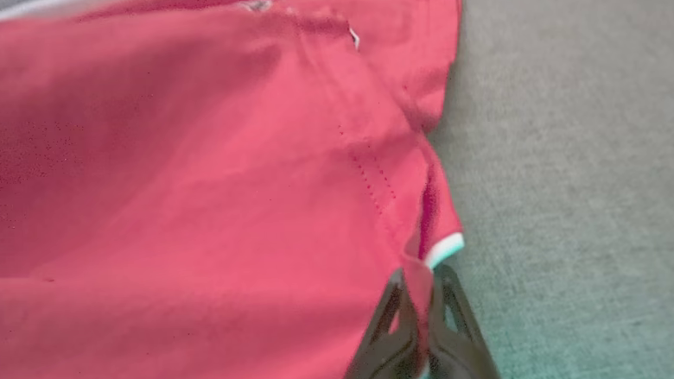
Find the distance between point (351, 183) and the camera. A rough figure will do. 5 inches.
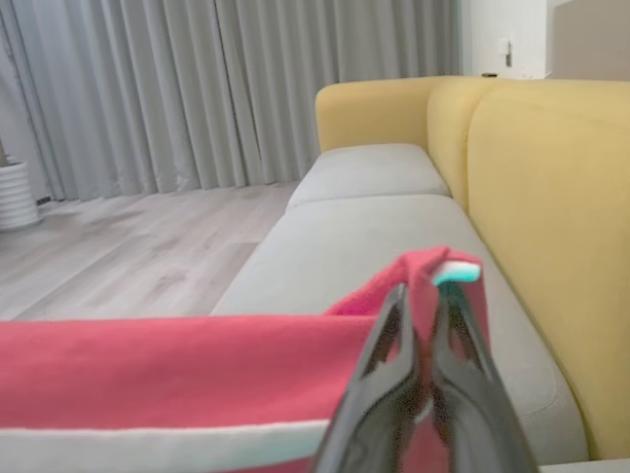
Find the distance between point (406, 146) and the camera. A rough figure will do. 99 inches.
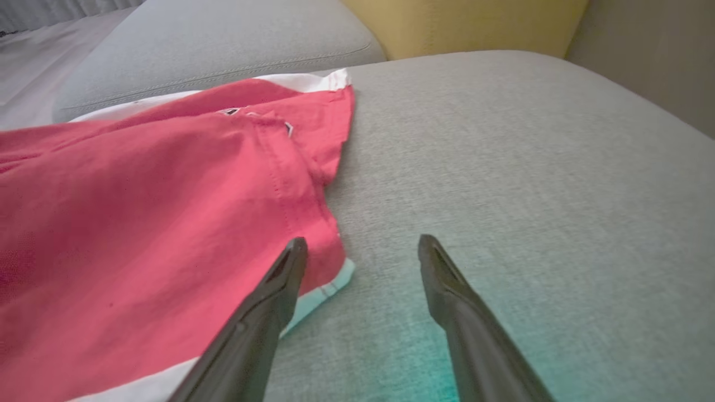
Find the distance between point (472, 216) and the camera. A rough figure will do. 6 inches.
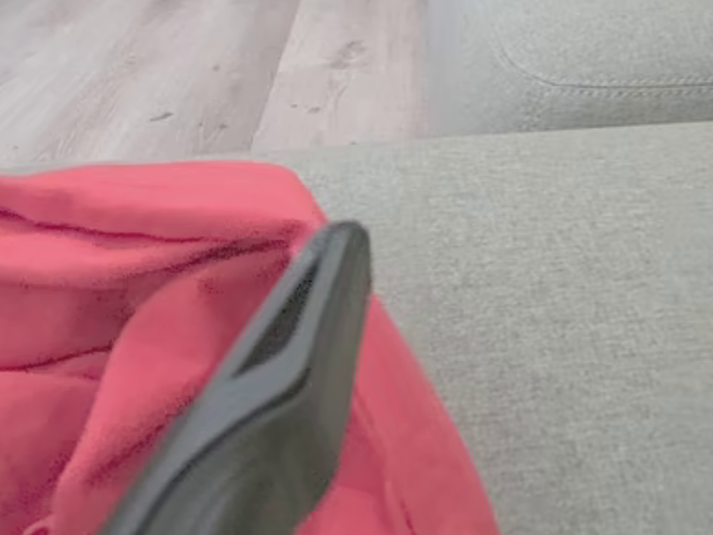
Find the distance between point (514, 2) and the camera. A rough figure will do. 26 inches.
